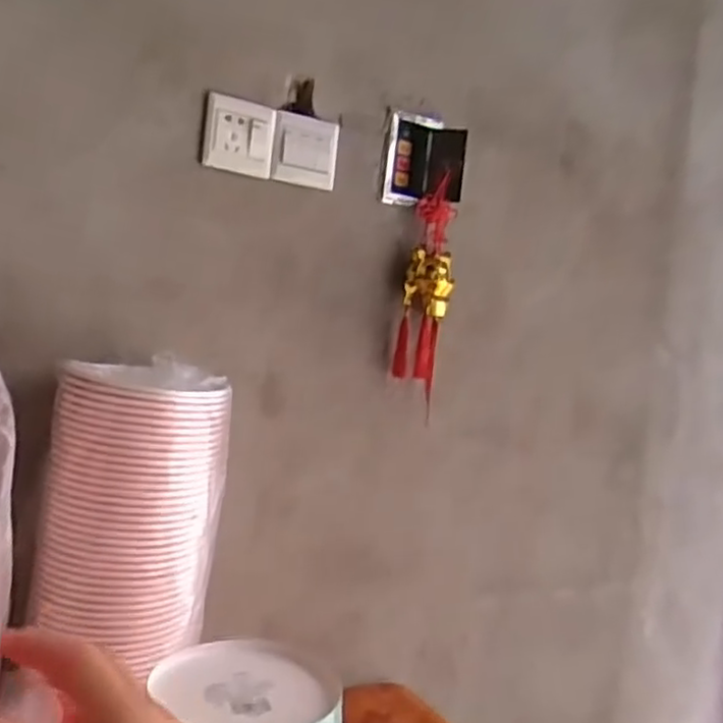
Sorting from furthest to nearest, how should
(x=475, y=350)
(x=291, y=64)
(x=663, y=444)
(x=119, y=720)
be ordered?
1. (x=663, y=444)
2. (x=475, y=350)
3. (x=291, y=64)
4. (x=119, y=720)

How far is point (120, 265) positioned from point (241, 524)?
0.358m

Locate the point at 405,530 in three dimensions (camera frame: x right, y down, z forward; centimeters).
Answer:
(6.3, 23.8, 101.6)

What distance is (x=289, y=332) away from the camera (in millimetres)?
921

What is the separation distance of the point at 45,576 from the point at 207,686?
0.858 feet

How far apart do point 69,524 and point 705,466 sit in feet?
3.815

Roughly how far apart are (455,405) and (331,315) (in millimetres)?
231

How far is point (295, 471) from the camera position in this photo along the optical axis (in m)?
0.944

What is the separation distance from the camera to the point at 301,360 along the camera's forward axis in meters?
0.935

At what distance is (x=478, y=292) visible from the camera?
1068 millimetres

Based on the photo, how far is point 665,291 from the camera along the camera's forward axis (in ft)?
4.056

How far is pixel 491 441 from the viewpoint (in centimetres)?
108.7

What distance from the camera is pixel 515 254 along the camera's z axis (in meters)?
1.069

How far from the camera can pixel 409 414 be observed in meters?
1.002

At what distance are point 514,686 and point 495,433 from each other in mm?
448

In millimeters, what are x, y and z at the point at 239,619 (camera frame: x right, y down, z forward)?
(-158, 334, 932)

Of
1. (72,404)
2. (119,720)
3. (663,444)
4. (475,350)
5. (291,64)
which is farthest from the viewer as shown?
(663,444)

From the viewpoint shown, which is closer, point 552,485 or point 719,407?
point 552,485

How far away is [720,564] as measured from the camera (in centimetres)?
138.6

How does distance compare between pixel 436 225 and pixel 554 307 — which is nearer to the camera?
pixel 436 225

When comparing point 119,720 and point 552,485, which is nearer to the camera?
point 119,720

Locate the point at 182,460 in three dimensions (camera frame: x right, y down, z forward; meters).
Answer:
(-0.174, 0.097, 0.700)

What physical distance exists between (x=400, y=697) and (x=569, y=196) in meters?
0.755
